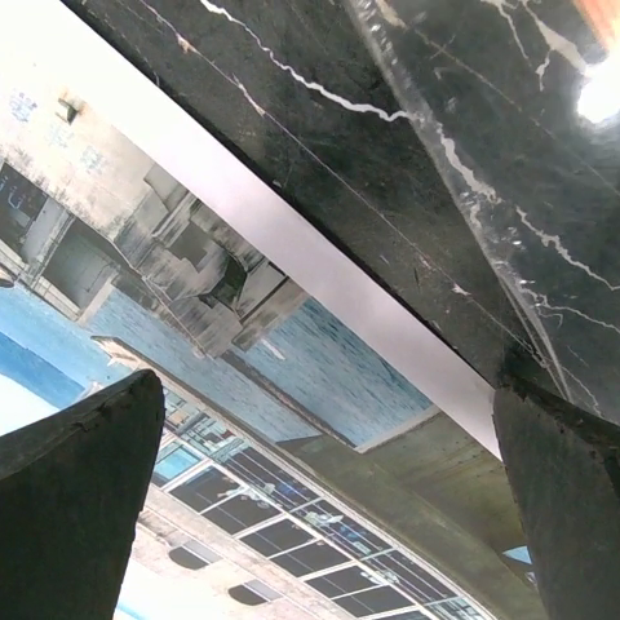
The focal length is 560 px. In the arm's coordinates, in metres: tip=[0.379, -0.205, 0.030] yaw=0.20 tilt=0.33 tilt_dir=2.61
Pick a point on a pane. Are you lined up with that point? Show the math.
Pane: at (279, 536)
Spot straight below the gripper: (333, 365)
Offset right in the picture ≈ -0.022 m
Offset up in the picture ≈ -0.100 m
Picture right, in the arm's axes = (cos(yaw), sin(yaw)) = (cos(0.20), sin(0.20)) = (0.980, 0.199)
Picture up, in the arm's axes = (-sin(yaw), cos(yaw)) = (-0.199, 0.980)
Move = offset right × picture right + offset up × picture up = -0.022 × (0.980, 0.199) + (-0.100) × (-0.199, 0.980) = (-0.002, -0.102) m
Target = tip + move = (0.379, -0.205) + (-0.002, -0.102) = (0.377, -0.307) m
Length of the move = √((-0.002)² + (-0.102)²) = 0.102 m
Lined up (within 0.02 m)? 0.102 ≥ 0.02, so no
